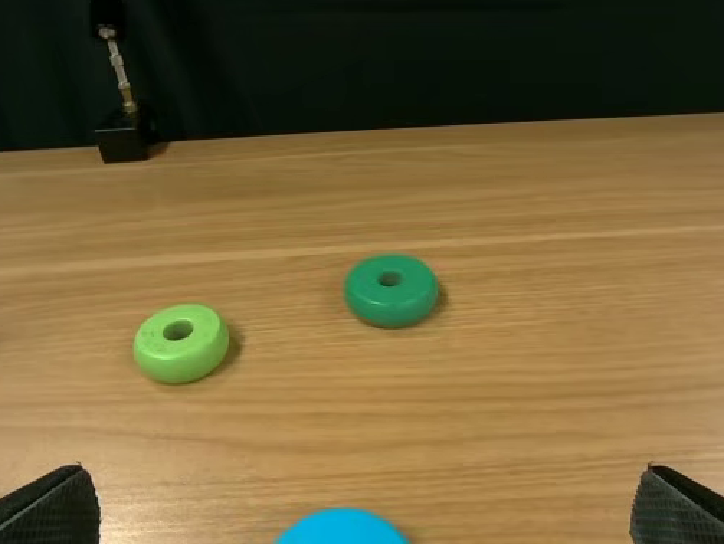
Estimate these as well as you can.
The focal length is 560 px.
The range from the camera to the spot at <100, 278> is 40 centimetres.
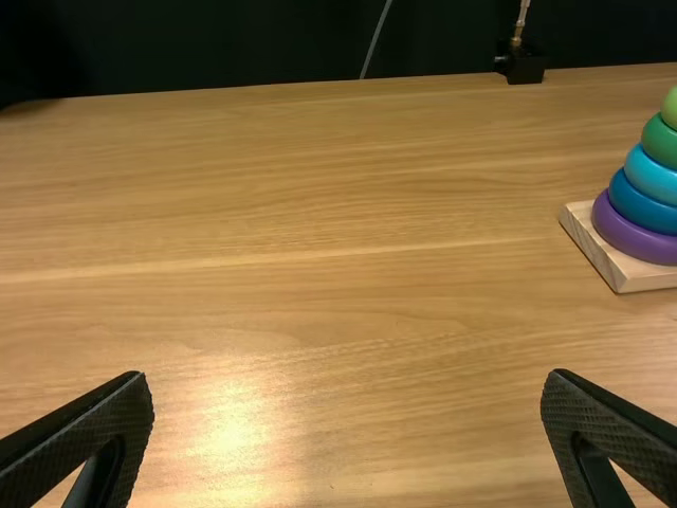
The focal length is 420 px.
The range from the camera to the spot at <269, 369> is 24 centimetres.
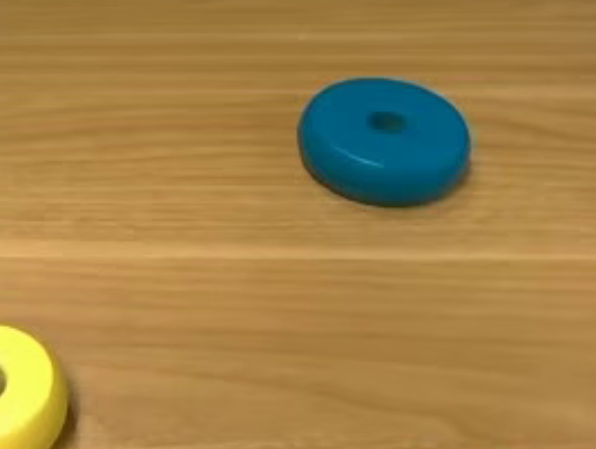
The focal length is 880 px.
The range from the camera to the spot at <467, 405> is 27 centimetres.
